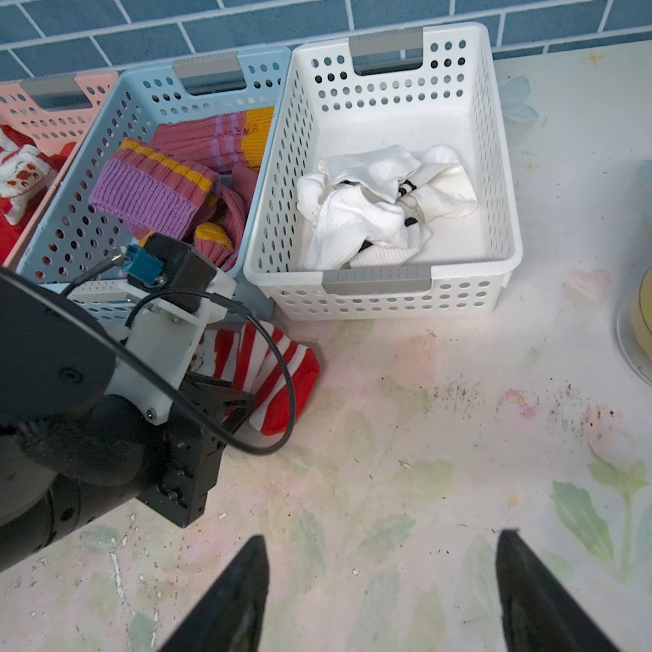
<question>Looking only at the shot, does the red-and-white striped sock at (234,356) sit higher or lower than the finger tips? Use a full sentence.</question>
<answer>In the shot, the red-and-white striped sock at (234,356) appears higher than the finger tips.</answer>
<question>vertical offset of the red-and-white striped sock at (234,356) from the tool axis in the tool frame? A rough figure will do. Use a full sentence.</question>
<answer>The up/down offset of the red-and-white striped sock at (234,356) from the tool axis, in gripper coordinates, is 6 cm down.</answer>
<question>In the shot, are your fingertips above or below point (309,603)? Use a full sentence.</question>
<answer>The fingertips appear above point (309,603) in the shot.</answer>
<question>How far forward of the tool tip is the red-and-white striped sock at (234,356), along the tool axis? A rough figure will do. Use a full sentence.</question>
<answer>The fingertips would draw level with the red-and-white striped sock at (234,356) after a forward move of 19 cm.</answer>
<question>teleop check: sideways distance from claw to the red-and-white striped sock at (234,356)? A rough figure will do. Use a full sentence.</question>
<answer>To be in line with the red-and-white striped sock at (234,356), the fingertips should slide 11 cm to the left.</answer>
